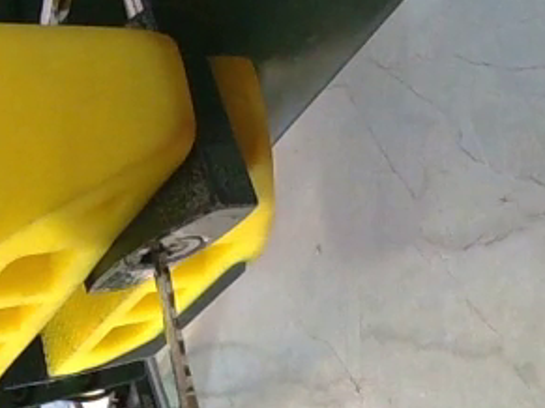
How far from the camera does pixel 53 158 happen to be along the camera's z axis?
8.1 centimetres

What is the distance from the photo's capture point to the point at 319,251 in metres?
0.275

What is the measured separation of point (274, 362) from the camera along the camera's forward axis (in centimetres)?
30.8

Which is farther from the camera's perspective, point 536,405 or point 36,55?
point 536,405

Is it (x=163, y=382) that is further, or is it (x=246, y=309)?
(x=163, y=382)

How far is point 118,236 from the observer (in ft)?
0.306

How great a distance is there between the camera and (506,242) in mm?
184

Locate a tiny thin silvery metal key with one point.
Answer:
[178,356]

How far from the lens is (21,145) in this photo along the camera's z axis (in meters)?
0.081

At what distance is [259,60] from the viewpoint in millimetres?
110

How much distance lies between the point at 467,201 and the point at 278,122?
93 millimetres

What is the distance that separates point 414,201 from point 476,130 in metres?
0.032

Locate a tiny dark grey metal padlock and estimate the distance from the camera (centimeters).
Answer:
[212,186], 8.6 centimeters

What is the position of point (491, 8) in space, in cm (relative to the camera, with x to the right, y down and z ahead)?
(5.6, -5.0, 19.4)

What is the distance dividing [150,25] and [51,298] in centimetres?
3.8

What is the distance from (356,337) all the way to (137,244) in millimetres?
166

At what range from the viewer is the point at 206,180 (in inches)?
3.40

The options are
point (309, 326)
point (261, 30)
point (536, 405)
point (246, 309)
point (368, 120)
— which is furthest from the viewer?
point (246, 309)

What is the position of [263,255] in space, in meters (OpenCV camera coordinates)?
(-0.005, 0.023, 0.325)
